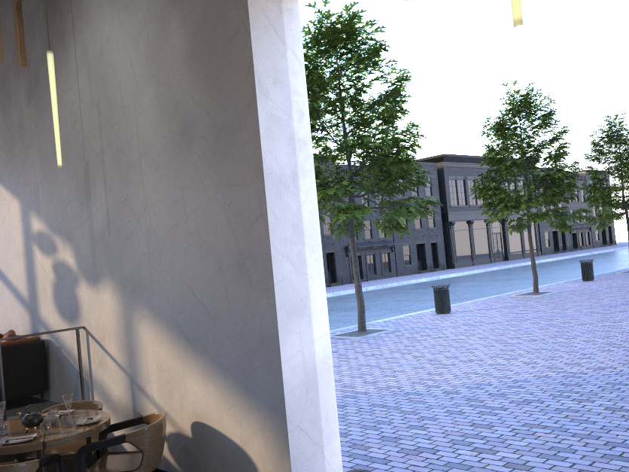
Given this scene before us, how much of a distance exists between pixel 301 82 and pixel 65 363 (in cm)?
421

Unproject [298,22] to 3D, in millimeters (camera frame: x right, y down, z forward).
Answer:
(-121, -1591, 5002)

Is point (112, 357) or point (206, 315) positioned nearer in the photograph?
point (206, 315)

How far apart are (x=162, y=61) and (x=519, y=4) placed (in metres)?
3.58

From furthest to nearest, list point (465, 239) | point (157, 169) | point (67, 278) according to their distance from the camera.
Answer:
point (465, 239) → point (67, 278) → point (157, 169)

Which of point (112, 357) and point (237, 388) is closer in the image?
point (237, 388)

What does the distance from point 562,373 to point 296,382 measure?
580cm

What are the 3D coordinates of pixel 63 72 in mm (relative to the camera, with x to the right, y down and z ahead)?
(-2555, -1662, 6806)

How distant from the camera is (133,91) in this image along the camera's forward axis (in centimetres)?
584

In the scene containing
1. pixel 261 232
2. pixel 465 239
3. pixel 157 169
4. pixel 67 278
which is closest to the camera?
pixel 261 232

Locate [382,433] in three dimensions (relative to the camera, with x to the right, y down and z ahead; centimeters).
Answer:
(72, 209, 705)

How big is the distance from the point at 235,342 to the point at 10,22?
5.19 metres

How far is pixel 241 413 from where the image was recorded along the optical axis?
16.3 ft

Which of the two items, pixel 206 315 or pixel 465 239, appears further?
pixel 465 239

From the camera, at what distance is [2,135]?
8.09 metres

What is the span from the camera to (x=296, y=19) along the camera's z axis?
4987mm

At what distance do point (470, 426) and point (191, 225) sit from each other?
3.75 m

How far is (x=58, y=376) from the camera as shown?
287 inches

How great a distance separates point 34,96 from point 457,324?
1096cm

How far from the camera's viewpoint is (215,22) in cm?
494

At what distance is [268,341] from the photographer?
15.4 ft

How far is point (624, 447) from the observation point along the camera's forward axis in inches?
231

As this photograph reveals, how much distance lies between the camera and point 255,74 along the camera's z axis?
466cm
